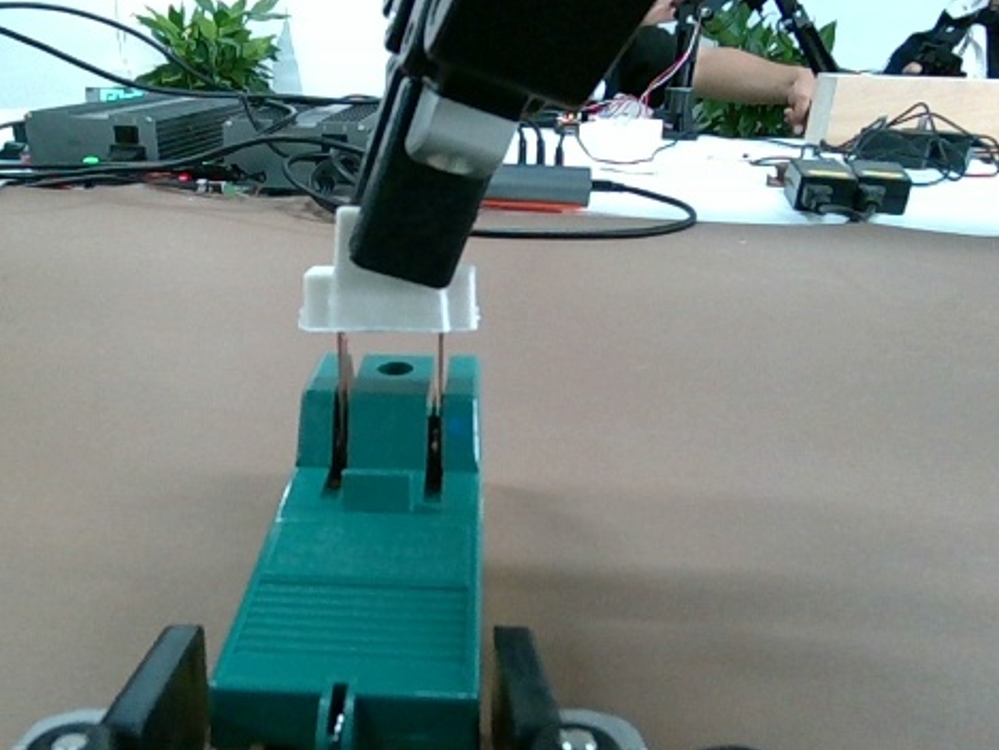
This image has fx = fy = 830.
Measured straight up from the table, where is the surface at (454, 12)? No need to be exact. 0.13 m
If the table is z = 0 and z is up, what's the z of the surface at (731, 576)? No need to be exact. 0.00 m
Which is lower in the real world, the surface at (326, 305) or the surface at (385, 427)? the surface at (385, 427)
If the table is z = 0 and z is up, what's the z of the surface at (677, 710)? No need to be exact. 0.00 m
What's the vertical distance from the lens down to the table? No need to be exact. 0.13 m
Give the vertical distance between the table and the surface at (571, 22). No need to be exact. 0.13 m
